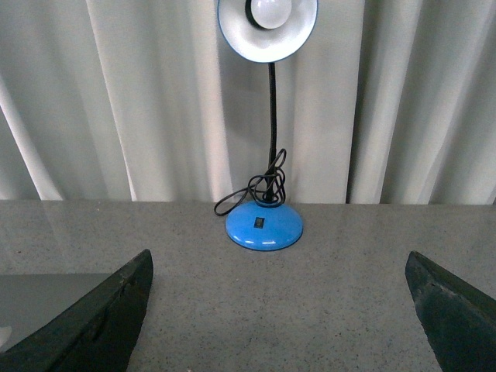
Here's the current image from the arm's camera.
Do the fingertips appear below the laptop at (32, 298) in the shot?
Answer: No.
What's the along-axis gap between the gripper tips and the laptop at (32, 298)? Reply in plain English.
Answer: For the fingertips to be even with the laptop at (32, 298), the arm must advance 20.3 cm.
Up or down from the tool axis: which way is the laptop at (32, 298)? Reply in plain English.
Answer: To aim directly at the laptop at (32, 298), the end effector must shift, in its own frame, down.
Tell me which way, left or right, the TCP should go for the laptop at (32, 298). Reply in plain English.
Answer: Relative to my fingers, the laptop at (32, 298) is on my left.
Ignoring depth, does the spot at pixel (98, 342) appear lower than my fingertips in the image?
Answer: Yes.
